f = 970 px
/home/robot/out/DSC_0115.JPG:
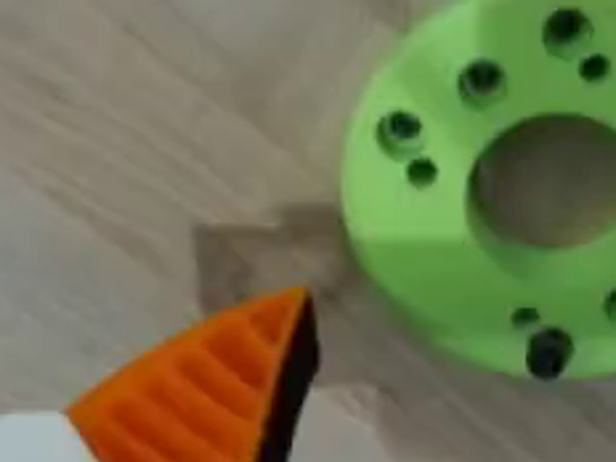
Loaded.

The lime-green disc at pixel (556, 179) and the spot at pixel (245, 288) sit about 7.7 cm from each other.
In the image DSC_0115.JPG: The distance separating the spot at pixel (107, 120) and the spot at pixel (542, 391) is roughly 11.7 cm.
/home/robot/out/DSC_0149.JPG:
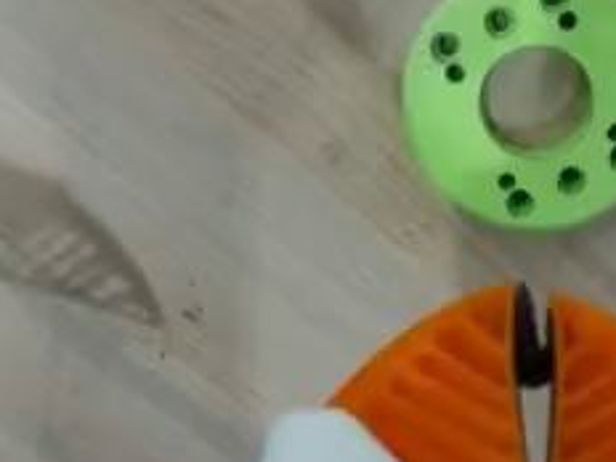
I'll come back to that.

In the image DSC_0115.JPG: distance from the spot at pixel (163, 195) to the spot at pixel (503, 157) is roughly 7.7 cm
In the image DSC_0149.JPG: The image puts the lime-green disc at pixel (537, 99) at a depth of 32.7 cm.
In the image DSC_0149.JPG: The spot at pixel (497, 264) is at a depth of 35.0 cm.
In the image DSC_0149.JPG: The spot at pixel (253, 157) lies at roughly 35.7 cm from the camera.
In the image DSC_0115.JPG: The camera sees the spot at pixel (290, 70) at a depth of 21.2 cm.
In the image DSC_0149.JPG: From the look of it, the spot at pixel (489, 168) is 32.2 cm from the camera.
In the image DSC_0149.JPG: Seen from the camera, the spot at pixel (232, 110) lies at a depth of 35.4 cm.
